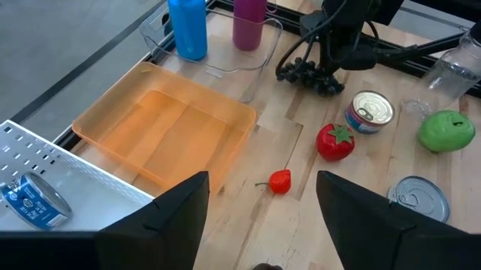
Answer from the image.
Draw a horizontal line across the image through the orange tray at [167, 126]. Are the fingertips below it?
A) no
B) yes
B) yes
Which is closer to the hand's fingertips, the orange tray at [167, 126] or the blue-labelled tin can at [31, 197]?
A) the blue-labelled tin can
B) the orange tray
A) the blue-labelled tin can
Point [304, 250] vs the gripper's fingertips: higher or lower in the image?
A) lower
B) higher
A) lower
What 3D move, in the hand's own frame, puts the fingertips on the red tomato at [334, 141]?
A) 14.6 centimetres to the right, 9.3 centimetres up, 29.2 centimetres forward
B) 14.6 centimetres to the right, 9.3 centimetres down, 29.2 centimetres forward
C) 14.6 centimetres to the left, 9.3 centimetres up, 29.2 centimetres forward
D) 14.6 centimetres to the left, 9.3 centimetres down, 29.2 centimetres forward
B) 14.6 centimetres to the right, 9.3 centimetres down, 29.2 centimetres forward
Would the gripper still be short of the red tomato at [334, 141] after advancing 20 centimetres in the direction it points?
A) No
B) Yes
B) Yes
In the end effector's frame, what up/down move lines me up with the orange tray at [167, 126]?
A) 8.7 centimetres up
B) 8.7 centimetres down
B) 8.7 centimetres down
